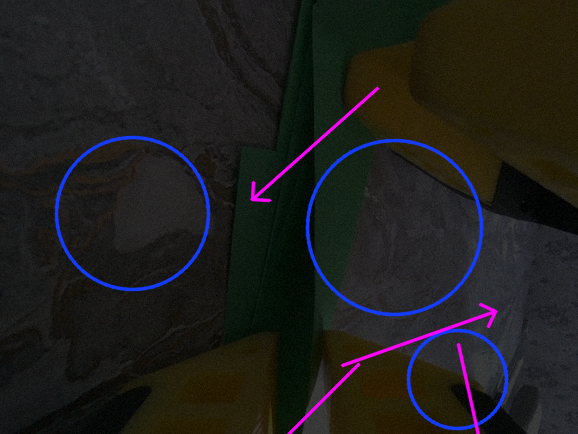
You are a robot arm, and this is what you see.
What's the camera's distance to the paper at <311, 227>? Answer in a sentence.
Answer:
It's 4.1 inches away.
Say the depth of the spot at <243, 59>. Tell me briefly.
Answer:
Looks like 3.1 inches.
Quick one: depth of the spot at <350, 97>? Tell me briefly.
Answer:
Looks like 4.0 inches.
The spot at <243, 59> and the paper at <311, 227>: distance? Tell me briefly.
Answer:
Somewhere around 1.9 inches.
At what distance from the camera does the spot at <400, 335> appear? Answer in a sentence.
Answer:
That's 6.8 inches.
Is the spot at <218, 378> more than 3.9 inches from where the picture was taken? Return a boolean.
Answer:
False
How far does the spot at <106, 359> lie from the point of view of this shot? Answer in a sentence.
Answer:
It's roughly 2.6 inches from the lens.
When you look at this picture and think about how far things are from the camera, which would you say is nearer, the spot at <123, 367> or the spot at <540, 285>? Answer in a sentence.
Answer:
The spot at <123, 367> sits closer.
